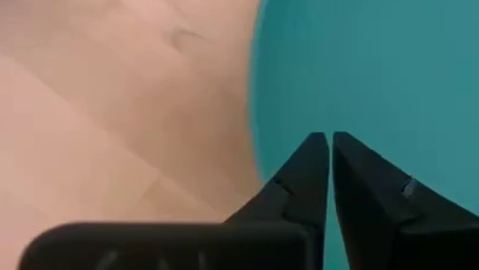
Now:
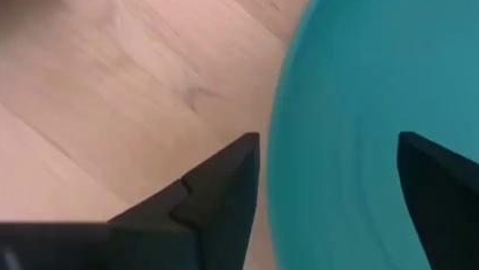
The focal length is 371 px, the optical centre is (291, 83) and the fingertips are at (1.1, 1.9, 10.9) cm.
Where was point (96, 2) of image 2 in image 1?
out of view
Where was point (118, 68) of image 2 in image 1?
[109, 12]
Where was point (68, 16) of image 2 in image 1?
out of view
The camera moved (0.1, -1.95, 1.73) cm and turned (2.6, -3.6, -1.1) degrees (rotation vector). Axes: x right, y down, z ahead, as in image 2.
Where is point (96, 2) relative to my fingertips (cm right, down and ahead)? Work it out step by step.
Match in image 1: out of view, so can't triangulate
Depth by eye ≈ 15.1 cm
Right of the camera = (x − centre x) × depth / focal length = (96 − 291) × 15.1 / 371 = -7.9 cm
Down from the camera = (y − centre y) × depth / focal length = (2 − 83) × 15.1 / 371 = -3.3 cm
Offset = (right, down, depth) − fingertips = (-7.9, -3.3, 15.1) − (1.1, 1.9, 10.9) = (-9.0, -5.2, 4.2) cm
Between the fingers? no
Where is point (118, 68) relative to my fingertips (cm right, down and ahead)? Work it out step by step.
Match in image 1: (109, 12)
Lens distortion: small
With the camera's turn undone = (109, 12) rotated by (-2.6, 3.6, 1.1) degrees = (140, 28)
Parallax in y = 28 − 68 = -40 px
Pixels from centre = 28 − 83 = -55 px
Depth = (focal length × move down − pixels from centre × move ahead) / parallax = (371 × (-1.95) − (-55) × 1.73) / (-40) = (-723.45 − (-95.15)) / (-40) = -628.3 / (-40) = 15.7 cm
Right of the camera = (x − centre x) × depth / focal length = (118 − 291) × 15.7 / 371 = -7.3 cm
Down from the camera = (y − centre y) × depth / focal length = (68 − 83) × 15.7 / 371 = -0.6 cm
Offset = (right, down, depth) − fingertips = (-7.3, -0.6, 15.7) − (1.1, 1.9, 10.9) = (-8.4, -2.5, 4.8) cm
Between the fingers? no
